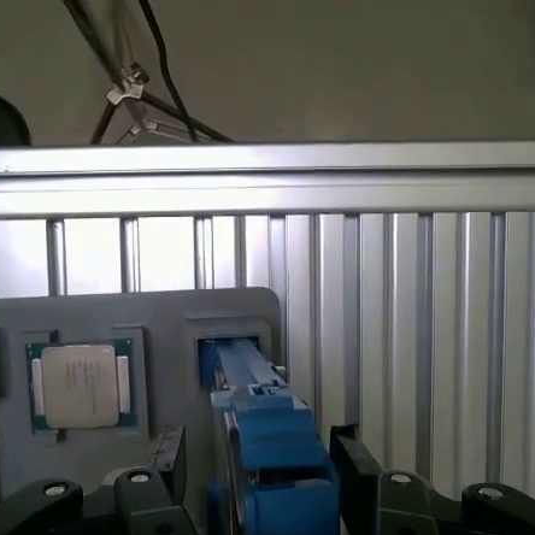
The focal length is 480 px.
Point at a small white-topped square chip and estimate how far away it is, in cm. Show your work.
Pixel: (77, 372)
Opposite edges: (77, 345), (82, 428)
Size in the image = √((82 - 77)² + (428 - 345)²) = 83 px
True size ≈ 4.3 cm
Distance = focal length × true size / size in the image = 480 × 4.3 / 83 = 24.9 cm
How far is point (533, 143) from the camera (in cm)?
26.1
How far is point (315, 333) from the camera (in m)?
0.261
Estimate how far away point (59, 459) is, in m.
0.251
